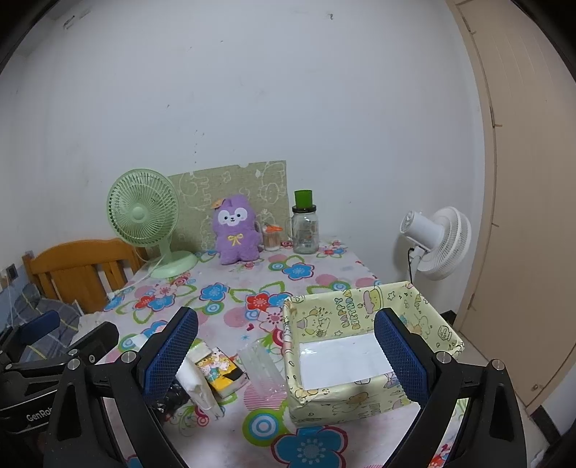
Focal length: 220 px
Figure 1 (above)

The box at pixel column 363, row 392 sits 0.154 meters from the camera.
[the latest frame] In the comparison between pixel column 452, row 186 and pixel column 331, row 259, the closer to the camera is pixel column 331, row 259.
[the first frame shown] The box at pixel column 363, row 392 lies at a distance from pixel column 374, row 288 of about 0.170 meters.
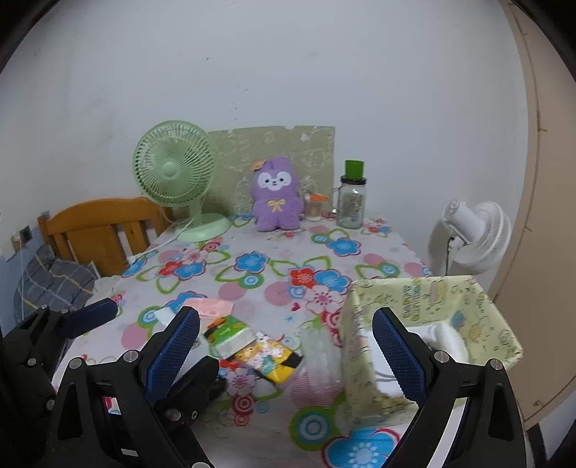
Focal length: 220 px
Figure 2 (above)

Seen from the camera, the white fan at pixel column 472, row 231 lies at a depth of 0.573 meters.
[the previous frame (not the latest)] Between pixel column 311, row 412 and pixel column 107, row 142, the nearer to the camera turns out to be pixel column 311, row 412.
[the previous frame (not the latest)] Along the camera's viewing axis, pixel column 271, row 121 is 0.678 meters out.
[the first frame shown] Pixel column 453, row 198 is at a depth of 0.858 meters.
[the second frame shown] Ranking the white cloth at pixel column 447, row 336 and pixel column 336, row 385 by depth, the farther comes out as pixel column 336, row 385.
